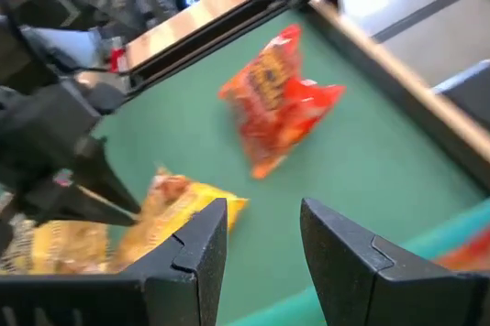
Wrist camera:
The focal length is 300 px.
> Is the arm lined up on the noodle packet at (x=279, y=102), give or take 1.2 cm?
No.
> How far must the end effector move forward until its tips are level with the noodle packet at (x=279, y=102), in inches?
8.4
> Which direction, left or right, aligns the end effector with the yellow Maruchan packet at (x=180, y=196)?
left
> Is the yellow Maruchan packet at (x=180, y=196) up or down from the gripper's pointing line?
down
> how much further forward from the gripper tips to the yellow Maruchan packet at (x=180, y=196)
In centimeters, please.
18.6
